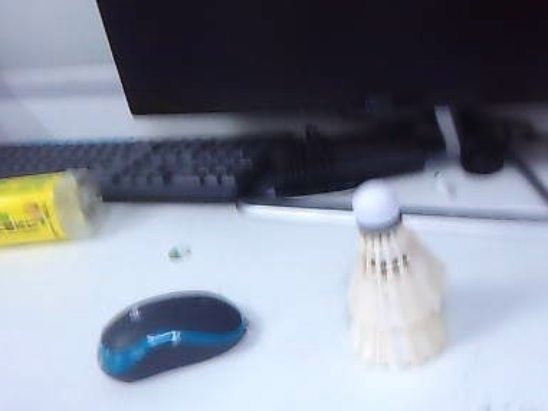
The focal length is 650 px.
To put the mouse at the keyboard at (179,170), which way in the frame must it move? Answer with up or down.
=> Up.
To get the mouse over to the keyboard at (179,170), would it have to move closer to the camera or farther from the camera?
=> Farther.
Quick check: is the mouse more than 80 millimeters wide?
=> No.
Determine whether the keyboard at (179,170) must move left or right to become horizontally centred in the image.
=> Right.
